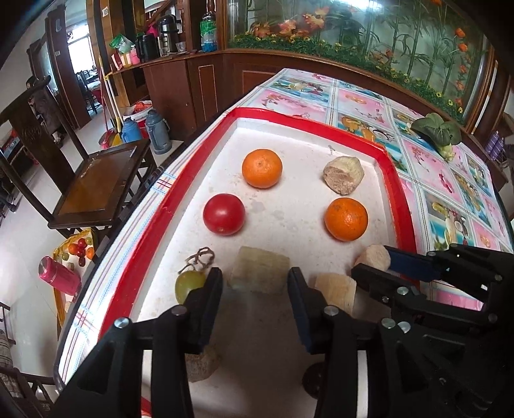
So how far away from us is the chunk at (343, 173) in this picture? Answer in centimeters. about 15.8 cm
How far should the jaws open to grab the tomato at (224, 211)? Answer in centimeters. about 3.0 cm
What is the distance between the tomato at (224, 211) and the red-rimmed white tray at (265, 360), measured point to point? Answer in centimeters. about 10.5 cm
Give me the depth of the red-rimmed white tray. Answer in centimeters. about 10.4 cm
